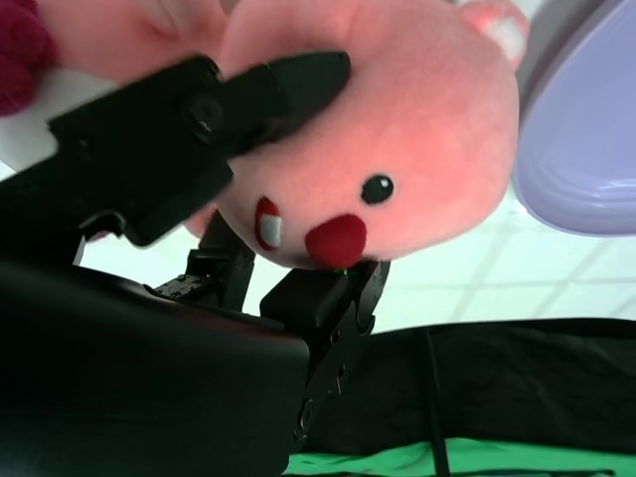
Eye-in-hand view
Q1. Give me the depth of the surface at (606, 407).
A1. Roughly 0.713 m from the viewpoint.

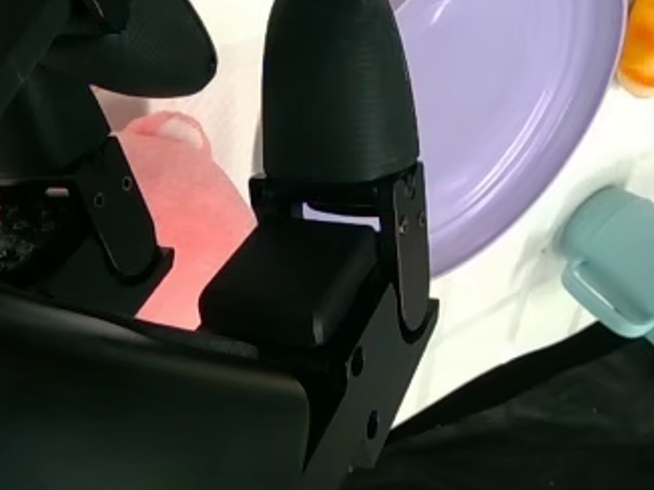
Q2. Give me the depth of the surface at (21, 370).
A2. Roughly 0.064 m from the viewpoint.

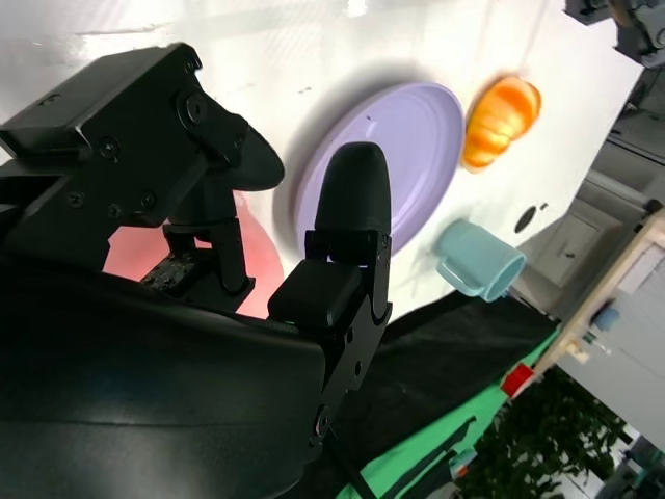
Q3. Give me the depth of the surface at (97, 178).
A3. Roughly 0.068 m from the viewpoint.

